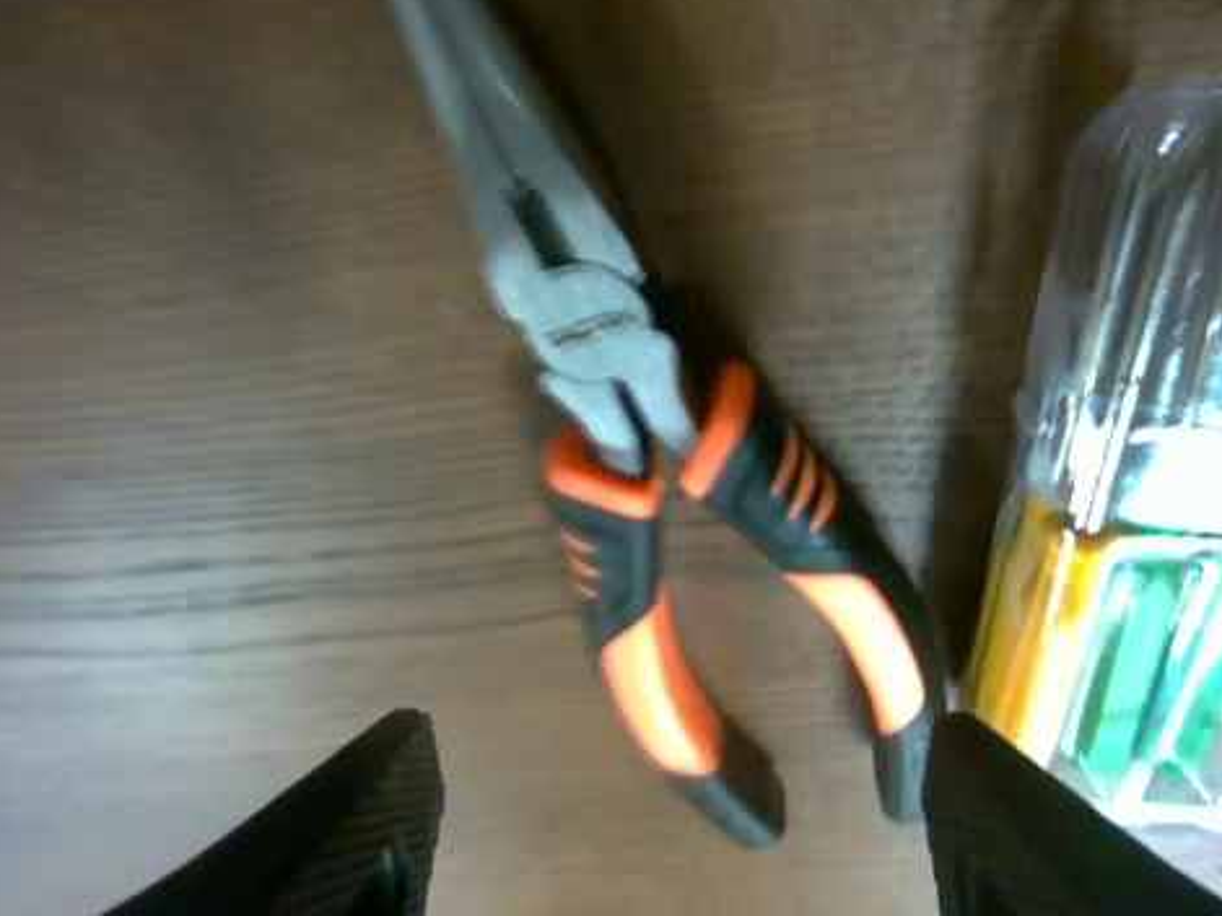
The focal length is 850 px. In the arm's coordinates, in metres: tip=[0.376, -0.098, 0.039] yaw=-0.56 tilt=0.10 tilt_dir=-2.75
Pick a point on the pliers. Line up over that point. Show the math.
Pliers: at (566, 276)
Where the gripper would land: (696, 512)
Error right in the image: about -0.015 m
Error up in the image: about 0.043 m
Image right, in the arm's axes = (cos(yaw), sin(yaw)) = (cos(-0.56), sin(-0.56)) = (0.847, -0.531)
Image up, in the arm's axes = (-sin(yaw), cos(yaw)) = (0.531, 0.847)
Move = error right * image right + error up * image up = -0.015 * (0.847, -0.531) + 0.043 * (0.531, 0.847) = (0.010, 0.044) m
Target = tip + move = (0.376, -0.098) + (0.010, 0.044) = (0.386, -0.054) m
Distance to move = sqrt(0.010^2 + 0.044^2) = 0.045 m
Lined up to begin with (within 0.02 m)? 0.045 >= 0.02, so no
